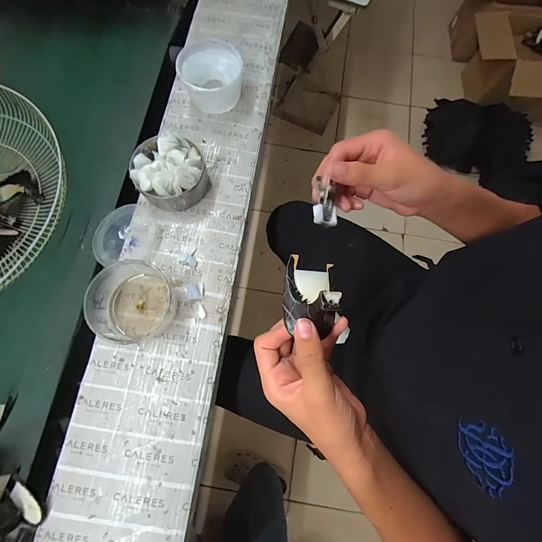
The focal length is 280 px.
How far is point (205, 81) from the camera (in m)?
0.511
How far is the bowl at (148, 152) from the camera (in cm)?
48.0
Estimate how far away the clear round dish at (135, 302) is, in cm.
43.0
